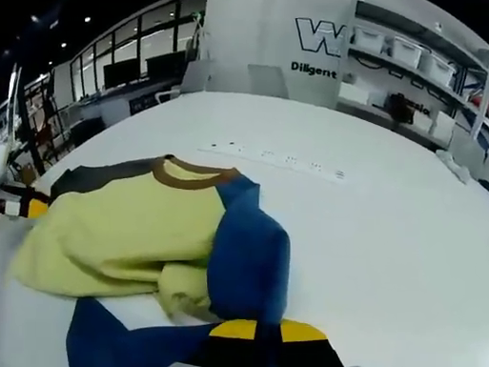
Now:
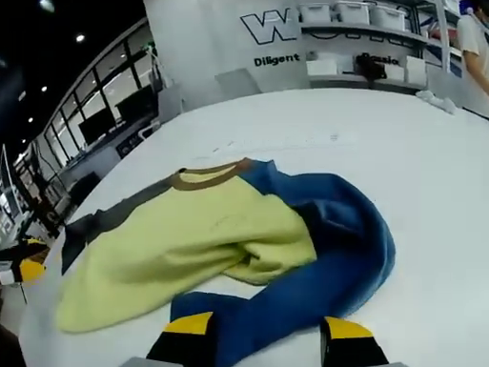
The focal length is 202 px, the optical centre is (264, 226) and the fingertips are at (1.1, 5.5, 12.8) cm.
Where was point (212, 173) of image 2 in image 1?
[193, 173]
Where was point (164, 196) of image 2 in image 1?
[141, 179]
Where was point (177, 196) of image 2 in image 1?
[152, 185]
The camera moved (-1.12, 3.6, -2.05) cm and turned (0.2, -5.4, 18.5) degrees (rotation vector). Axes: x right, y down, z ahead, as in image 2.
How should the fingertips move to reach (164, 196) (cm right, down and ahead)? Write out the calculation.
In image 1: (141, 179)
Lens distortion: too large to triangulate
Depth by eye ≈ 28.5 cm
Right of the camera ≈ -15.6 cm
Down from the camera ≈ -4.7 cm
Offset = (right, down, depth) - fingertips = (-15.6, -4.7, 28.5) - (1.1, 5.5, 12.8) = (-16.7, -10.2, 15.7) cm
Between the fingers? no
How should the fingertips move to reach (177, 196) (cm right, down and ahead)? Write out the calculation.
In image 1: (152, 185)
Lens distortion: too large to triangulate
Depth by eye ≈ 27.4 cm
Right of the camera ≈ -12.7 cm
Down from the camera ≈ -4.4 cm
Offset = (right, down, depth) - fingertips = (-12.7, -4.4, 27.4) - (1.1, 5.5, 12.8) = (-13.8, -9.9, 14.6) cm
Between the fingers? no
